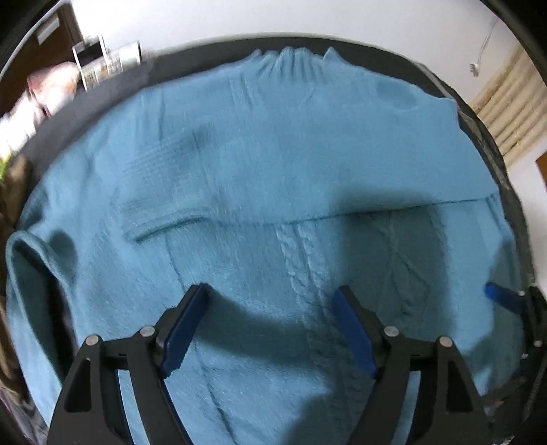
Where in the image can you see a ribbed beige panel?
(506, 113)

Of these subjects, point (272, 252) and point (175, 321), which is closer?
point (175, 321)

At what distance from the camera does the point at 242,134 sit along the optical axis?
13.0cm

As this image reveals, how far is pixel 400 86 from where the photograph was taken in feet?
0.537

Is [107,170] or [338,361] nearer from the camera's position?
[338,361]

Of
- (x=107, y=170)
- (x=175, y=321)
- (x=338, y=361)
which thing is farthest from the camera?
(x=107, y=170)

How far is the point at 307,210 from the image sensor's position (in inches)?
4.61

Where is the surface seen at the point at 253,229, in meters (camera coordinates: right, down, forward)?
(-0.008, -0.002, 0.115)

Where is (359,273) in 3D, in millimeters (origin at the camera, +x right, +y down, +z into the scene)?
(53, 23, 113)

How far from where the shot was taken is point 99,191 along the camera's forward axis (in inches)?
4.62

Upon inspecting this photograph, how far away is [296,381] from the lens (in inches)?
3.75

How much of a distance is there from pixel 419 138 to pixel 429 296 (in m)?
0.139

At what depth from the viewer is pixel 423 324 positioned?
10.3cm

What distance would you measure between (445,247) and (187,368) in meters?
0.197

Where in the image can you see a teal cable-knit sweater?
(273, 164)

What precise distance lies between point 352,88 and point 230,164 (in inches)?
5.86

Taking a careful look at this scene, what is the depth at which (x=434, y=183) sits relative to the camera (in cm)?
13.2

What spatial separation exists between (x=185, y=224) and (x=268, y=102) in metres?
0.112

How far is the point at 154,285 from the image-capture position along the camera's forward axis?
10.7 cm
